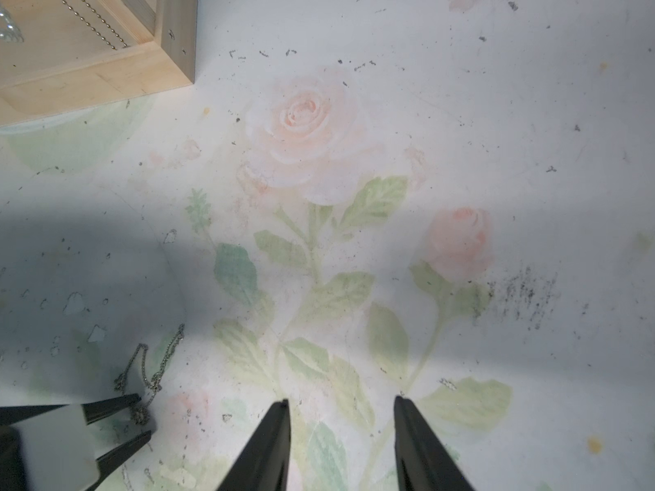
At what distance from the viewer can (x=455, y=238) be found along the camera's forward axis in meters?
0.185

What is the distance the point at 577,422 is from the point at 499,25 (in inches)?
10.14

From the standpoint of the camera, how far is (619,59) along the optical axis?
7.37 inches

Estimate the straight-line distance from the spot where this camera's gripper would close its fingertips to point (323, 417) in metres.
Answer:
0.100

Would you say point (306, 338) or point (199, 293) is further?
point (199, 293)

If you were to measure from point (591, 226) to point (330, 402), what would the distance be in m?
0.197

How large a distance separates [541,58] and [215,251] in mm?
276

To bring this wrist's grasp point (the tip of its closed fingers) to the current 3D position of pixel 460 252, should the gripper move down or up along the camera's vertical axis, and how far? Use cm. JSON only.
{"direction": "up", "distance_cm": 4.9}

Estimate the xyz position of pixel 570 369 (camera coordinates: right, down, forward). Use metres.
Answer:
(0.143, 0.068, 0.156)

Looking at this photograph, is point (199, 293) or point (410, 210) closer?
point (410, 210)

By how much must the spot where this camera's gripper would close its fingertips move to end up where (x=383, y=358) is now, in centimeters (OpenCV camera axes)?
(3.4, 1.6, 8.5)

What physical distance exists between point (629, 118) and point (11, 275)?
507 millimetres

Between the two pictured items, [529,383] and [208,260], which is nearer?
[529,383]

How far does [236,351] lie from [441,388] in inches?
5.59

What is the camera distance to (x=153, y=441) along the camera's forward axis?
0.655 ft

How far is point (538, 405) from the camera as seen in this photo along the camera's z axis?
156mm

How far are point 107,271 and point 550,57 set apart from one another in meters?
0.379

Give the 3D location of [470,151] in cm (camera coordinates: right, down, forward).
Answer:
(10.2, -6.2, 19.5)

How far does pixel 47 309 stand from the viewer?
0.801ft

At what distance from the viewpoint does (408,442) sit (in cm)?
7.3

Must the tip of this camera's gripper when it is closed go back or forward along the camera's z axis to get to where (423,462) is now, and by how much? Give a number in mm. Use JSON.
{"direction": "back", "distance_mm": 30}

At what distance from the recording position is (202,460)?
0.189 metres

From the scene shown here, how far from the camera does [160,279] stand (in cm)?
22.7

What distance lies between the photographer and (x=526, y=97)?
195mm

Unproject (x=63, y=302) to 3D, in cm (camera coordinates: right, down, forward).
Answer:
(-22.7, 4.7, 24.2)
